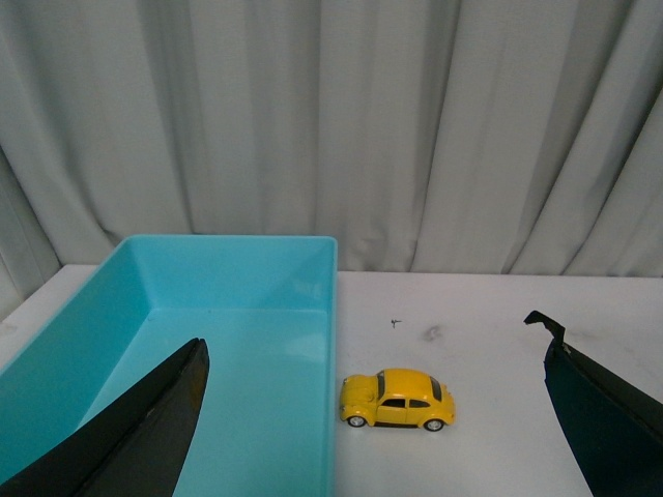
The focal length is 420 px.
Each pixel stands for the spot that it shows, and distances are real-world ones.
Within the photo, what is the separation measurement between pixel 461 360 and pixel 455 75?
1.003ft

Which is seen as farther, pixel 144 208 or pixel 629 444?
pixel 144 208

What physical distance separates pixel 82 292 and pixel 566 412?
1.356ft

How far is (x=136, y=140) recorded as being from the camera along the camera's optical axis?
0.468 meters

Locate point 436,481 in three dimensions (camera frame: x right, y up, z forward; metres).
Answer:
(0.087, -0.188, 0.340)

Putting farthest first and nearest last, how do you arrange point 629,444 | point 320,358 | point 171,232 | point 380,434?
point 171,232, point 320,358, point 380,434, point 629,444

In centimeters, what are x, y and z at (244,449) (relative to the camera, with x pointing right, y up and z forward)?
(-7.5, -17.0, 35.7)

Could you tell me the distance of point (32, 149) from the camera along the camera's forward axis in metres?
0.482

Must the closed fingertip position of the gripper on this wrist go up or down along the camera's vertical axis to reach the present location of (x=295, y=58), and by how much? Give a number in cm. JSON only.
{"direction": "up", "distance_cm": 22.8}

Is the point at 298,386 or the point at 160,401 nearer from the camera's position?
the point at 160,401

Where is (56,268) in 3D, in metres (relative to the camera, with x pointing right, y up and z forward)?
(-0.400, -0.021, 0.597)

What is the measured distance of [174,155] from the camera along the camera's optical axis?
480 millimetres

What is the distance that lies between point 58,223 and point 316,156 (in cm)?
36.7

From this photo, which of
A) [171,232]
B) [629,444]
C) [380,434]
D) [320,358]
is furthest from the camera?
[171,232]

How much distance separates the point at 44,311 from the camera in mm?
528

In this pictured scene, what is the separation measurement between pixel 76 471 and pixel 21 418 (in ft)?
1.083

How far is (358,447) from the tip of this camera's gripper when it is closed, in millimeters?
303

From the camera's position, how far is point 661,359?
46.4 centimetres

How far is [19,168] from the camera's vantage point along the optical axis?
0.504 m

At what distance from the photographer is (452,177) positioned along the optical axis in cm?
49.3

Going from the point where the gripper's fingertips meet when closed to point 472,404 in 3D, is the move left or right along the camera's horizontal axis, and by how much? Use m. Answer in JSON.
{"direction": "right", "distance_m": 0.131}

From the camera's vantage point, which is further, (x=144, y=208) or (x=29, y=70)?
(x=144, y=208)

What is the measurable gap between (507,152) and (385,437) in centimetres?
33.5

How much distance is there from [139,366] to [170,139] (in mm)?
253

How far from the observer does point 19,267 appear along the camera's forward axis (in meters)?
0.533

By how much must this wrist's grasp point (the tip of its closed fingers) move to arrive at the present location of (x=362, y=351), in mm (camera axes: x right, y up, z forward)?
(26, -88, 366)

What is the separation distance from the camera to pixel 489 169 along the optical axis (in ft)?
1.590
